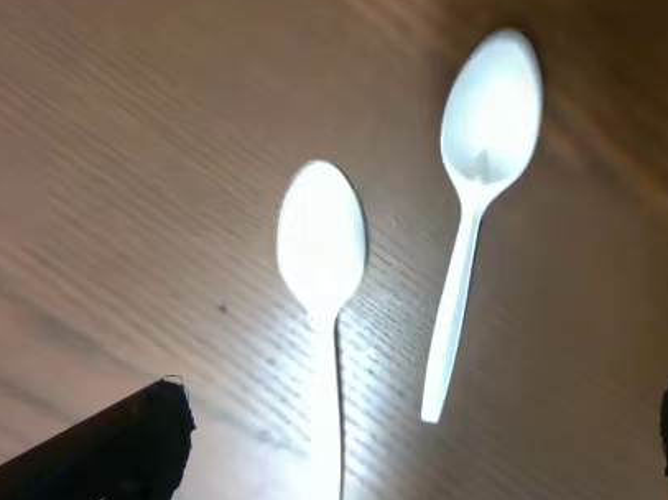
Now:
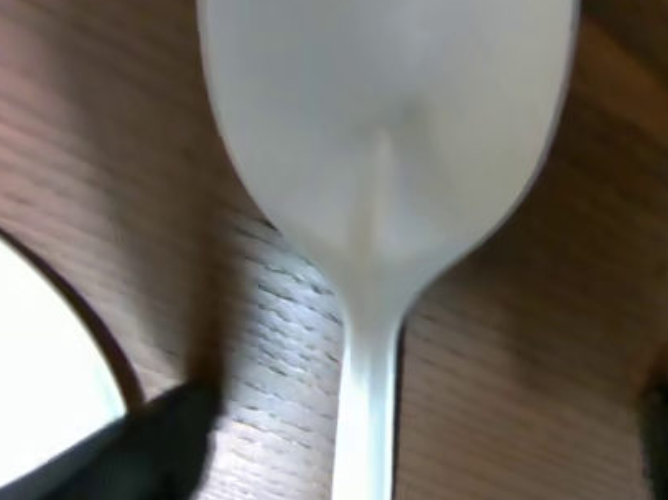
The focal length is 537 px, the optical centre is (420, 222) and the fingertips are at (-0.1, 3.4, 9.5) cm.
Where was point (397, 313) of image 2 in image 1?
[482, 209]
